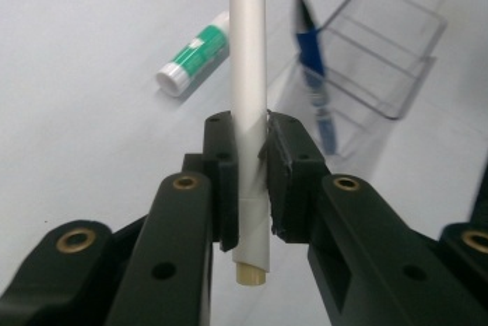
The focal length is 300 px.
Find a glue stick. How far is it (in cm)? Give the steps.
Position in the image: (174, 77)
Opposite edges: (188, 44), (207, 62)
Span in pixels = sqrt((207 - 188)^2 + (62 - 44)^2) = 26 px
Actual span ≈ 2.2 cm
Distance = focal length * actual span / span in pixels = 300 * 2.2 / 26 = 25.4 cm
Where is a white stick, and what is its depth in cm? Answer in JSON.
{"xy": [246, 125], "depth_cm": 9.3}
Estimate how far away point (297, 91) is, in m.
0.17
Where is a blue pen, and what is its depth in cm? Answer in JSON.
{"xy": [306, 31], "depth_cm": 13.8}
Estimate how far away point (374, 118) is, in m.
0.15
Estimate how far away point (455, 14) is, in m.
0.37
